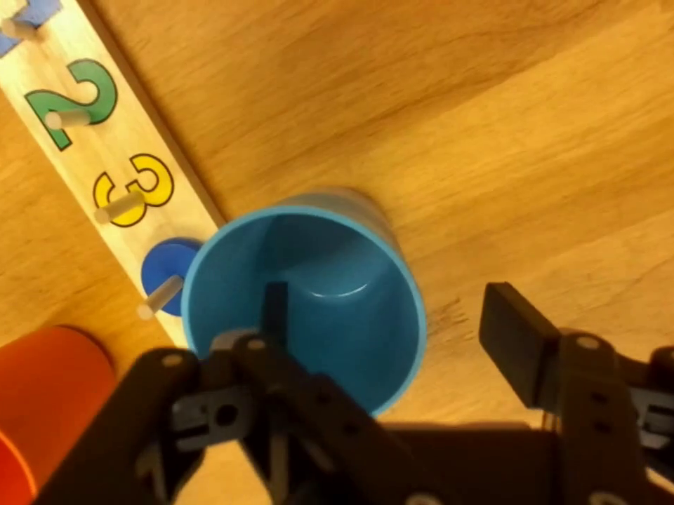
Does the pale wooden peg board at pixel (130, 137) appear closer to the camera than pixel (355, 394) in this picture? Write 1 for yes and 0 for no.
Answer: 0
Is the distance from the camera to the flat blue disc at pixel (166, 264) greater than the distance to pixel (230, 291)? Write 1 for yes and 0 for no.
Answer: 1
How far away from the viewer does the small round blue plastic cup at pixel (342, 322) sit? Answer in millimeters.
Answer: about 229 millimeters
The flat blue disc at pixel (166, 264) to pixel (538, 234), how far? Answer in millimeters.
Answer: about 164 millimeters
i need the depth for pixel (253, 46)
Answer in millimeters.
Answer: about 215 millimeters
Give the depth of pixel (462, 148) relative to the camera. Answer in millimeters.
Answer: about 219 millimeters
